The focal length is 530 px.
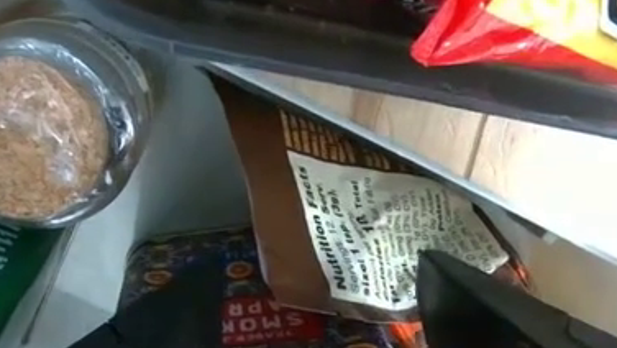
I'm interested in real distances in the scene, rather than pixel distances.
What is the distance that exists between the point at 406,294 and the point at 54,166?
0.078 metres

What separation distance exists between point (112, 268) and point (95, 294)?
0.010 meters

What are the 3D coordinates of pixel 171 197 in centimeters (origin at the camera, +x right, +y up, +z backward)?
(-4.2, -0.7, -15.9)

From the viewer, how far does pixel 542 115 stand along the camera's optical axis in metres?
0.086

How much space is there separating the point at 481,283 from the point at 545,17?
42mm

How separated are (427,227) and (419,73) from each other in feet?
0.198

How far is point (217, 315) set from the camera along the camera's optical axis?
94 mm

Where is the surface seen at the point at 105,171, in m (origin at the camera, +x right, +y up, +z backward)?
(-0.038, 0.000, -0.098)

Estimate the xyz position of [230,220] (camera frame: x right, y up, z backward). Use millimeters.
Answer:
(-24, -14, -163)

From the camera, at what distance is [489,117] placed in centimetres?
17.4

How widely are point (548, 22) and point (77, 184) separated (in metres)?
0.083

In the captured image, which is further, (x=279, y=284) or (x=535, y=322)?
(x=279, y=284)

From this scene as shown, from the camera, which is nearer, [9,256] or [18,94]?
[18,94]

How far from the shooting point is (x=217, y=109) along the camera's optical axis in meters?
0.153

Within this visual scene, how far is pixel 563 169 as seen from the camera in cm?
18.5

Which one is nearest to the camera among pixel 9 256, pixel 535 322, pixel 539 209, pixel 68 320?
pixel 535 322

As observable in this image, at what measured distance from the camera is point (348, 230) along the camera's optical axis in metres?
0.126

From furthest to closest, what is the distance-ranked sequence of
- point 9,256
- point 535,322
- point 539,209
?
point 539,209 → point 9,256 → point 535,322

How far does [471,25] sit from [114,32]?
0.158 feet

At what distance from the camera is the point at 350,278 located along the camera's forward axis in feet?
0.388

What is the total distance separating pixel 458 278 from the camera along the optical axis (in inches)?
3.58

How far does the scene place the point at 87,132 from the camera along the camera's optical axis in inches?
3.69
